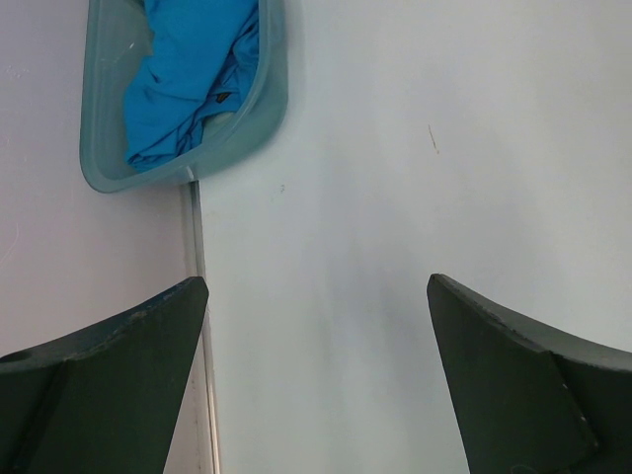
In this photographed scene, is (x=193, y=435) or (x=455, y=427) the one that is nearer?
(x=455, y=427)

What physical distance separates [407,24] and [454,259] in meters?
0.202

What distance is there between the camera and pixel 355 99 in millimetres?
333

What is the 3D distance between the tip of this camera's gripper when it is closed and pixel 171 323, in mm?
55

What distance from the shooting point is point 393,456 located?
26.6 centimetres

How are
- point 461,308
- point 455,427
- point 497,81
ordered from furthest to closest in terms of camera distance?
point 497,81, point 455,427, point 461,308

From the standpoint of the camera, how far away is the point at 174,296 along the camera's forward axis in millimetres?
121

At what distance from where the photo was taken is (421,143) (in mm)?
296

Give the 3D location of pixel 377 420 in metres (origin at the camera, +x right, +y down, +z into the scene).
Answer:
(0.042, 0.129, 0.275)

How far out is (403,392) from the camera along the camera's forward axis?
0.270 m

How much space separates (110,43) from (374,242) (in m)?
0.404

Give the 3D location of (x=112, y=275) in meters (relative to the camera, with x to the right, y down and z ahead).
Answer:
(-0.210, 0.035, 0.388)

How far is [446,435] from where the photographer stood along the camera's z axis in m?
0.251

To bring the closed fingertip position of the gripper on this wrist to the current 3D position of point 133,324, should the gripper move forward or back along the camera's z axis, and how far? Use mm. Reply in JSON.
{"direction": "back", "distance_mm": 53}

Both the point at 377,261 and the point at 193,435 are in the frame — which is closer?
the point at 377,261

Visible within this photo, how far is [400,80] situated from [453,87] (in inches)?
1.78

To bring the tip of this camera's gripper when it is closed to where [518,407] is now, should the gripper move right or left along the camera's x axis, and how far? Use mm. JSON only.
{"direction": "right", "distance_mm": 46}

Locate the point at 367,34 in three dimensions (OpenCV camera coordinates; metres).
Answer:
(0.043, -0.182, 0.339)

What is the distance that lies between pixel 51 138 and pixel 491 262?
413 mm

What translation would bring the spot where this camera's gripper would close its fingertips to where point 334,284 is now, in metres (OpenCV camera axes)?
(0.014, 0.018, 0.162)

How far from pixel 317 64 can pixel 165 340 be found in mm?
318

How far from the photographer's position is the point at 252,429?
1.071 feet

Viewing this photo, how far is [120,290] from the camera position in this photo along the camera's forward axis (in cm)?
39.1

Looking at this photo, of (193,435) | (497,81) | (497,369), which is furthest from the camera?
(193,435)

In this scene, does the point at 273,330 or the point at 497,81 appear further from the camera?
the point at 273,330

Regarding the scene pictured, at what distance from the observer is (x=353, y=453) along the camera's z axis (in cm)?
28.0

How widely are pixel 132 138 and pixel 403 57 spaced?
28.9cm
